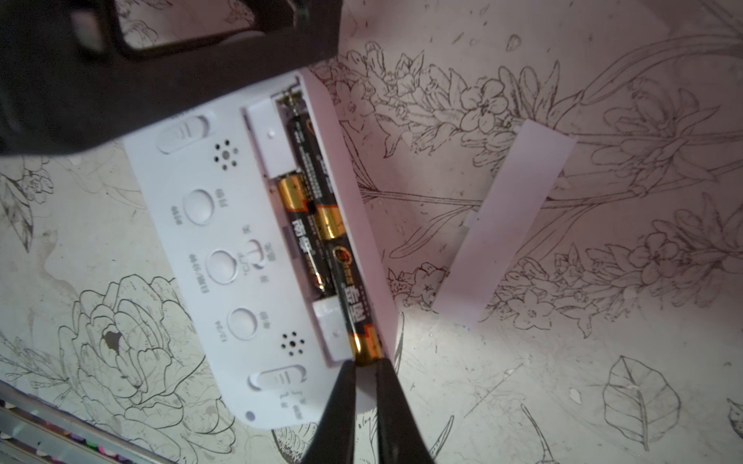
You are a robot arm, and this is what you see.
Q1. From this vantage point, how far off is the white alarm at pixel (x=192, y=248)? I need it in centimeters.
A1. Approximately 10.1 cm.

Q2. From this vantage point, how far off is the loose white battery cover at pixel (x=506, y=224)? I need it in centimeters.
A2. Approximately 12.5 cm.

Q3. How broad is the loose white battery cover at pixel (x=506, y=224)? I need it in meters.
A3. Approximately 0.025 m.

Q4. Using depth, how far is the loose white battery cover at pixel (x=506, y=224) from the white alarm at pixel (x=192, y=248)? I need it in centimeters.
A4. Approximately 13.7 cm.

